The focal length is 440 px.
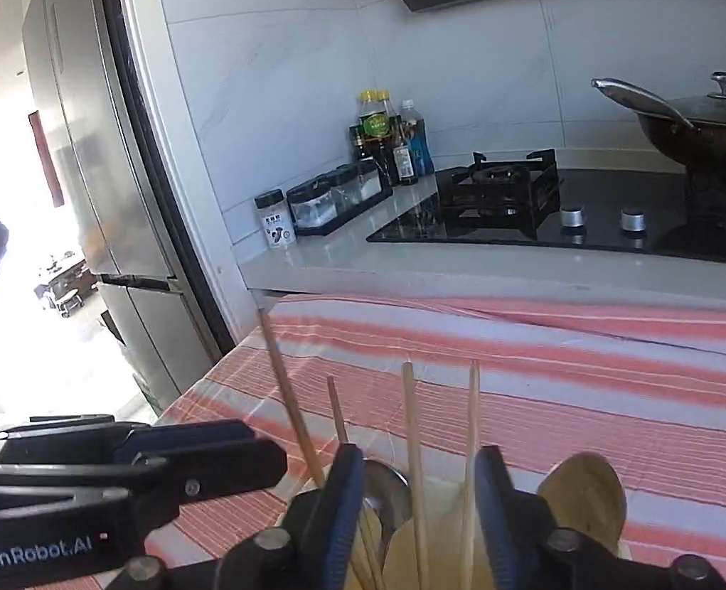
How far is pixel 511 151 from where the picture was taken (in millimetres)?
994

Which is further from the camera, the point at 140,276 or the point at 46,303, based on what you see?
the point at 46,303

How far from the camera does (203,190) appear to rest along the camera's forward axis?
0.758 metres

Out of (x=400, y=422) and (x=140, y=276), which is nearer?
(x=400, y=422)

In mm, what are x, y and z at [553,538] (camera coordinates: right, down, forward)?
(37, 47, 70)

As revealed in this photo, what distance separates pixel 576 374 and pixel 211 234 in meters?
0.660

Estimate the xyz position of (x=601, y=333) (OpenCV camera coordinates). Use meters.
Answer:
(0.253, 0.037, 0.415)

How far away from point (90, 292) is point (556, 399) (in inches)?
223.85

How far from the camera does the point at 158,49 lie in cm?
63.3

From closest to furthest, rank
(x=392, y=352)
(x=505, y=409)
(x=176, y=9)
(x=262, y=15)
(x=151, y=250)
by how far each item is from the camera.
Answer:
(x=505, y=409) < (x=392, y=352) < (x=176, y=9) < (x=262, y=15) < (x=151, y=250)

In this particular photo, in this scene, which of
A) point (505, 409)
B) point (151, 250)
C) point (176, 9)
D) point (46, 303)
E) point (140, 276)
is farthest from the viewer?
point (46, 303)

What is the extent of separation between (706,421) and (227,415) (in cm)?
52.0

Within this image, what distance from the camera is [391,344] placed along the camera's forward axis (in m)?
0.535

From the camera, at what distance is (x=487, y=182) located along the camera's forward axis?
0.724 meters

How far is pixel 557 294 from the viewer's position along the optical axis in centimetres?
45.8

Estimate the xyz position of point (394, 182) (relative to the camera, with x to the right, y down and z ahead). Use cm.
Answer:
(7.5, -28.3, 107.2)

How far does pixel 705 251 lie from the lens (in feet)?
1.399

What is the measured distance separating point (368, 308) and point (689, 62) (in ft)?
2.757

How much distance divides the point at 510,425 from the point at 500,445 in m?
0.025

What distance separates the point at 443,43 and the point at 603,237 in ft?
2.325

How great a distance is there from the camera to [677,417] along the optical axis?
0.984ft

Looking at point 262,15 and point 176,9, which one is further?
point 262,15

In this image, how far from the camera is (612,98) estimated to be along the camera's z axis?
358mm
